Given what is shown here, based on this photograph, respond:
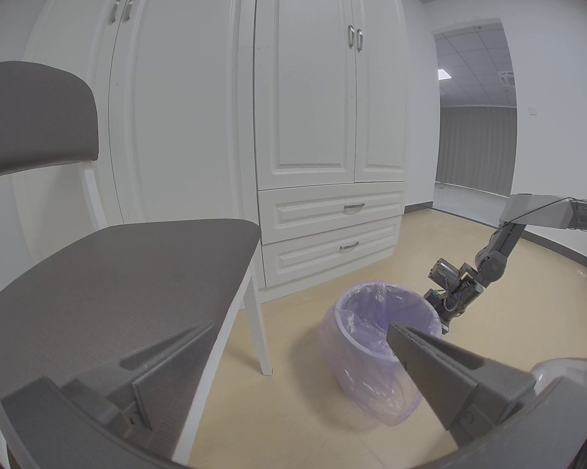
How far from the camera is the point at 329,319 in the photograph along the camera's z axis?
384mm

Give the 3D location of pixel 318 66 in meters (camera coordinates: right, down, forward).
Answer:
(0.079, -0.567, 0.501)

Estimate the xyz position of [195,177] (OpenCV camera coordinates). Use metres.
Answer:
(-0.270, -0.156, 0.476)

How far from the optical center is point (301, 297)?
76.9 cm

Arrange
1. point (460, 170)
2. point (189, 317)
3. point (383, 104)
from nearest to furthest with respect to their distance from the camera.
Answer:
point (189, 317)
point (383, 104)
point (460, 170)

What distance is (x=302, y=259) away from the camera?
744mm

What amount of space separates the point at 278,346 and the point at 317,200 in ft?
1.683

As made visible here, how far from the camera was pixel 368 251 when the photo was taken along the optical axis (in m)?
0.924

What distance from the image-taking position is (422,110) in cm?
159.4

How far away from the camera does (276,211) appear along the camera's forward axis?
0.618m

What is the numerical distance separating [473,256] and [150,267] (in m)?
1.589

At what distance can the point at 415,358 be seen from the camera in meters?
0.060

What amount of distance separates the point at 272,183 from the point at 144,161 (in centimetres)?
37.4

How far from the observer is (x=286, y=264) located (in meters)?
0.716

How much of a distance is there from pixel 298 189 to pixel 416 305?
49.0 cm

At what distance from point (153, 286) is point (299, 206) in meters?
0.552

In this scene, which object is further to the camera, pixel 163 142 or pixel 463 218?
pixel 463 218

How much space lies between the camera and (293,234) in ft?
2.227

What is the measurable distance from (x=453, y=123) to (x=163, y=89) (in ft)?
24.752

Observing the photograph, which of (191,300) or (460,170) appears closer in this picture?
(191,300)

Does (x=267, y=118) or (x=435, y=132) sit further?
(x=435, y=132)

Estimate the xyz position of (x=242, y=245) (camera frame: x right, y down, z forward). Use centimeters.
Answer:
(-6.3, 1.4, 23.2)

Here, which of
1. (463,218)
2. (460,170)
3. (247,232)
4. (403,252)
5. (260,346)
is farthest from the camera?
(460,170)
